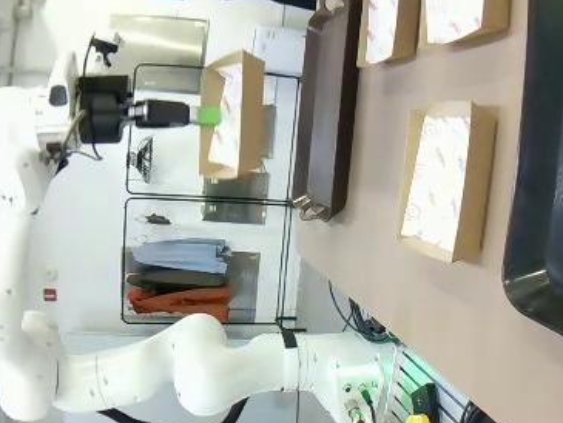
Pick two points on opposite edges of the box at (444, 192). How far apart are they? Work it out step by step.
Real size ≈ 14.9 cm
Opposite edges: (436, 258), (455, 102)
Size in pixels = √((455 - 436)² + (258 - 102)²) = 157 px
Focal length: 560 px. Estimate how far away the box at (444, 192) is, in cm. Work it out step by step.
Depth = focal length · real size / size in pixels = 560 · 14.9 / 157 = 53.1 cm
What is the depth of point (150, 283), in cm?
414.8
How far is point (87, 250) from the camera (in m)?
4.087
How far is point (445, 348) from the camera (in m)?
0.547
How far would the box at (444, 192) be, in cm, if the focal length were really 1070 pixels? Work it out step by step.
Depth = focal length · real size / size in pixels = 1070 · 14.9 / 157 = 101.5 cm
